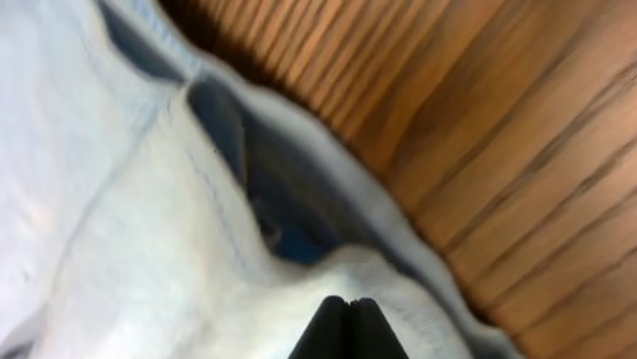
Q: How far is pixel (544, 113) from me, looking through this camera? [cm] Number only.
A: 8.4
Q: How far is pixel (0, 358) from me, looking through this camera? [cm] Number only.
A: 20.9
Q: How far is pixel (623, 140) from me, looking through this camera? [cm] Number only.
A: 8.2
Q: How far is pixel (27, 281) from me, looking through this camera? [cm] Number only.
A: 17.1
Q: How far is pixel (369, 105) from me, looking through this camera? [cm] Number only.
A: 9.5
Q: How far is pixel (622, 88) from me, looking through this camera? [cm] Number only.
A: 7.7
Q: How much distance separates the camera from pixel (531, 14)? [cm] Number only.
A: 7.5
Q: Work out how far pixel (531, 14) is from pixel (623, 140). [cm] Number only.
A: 3.1
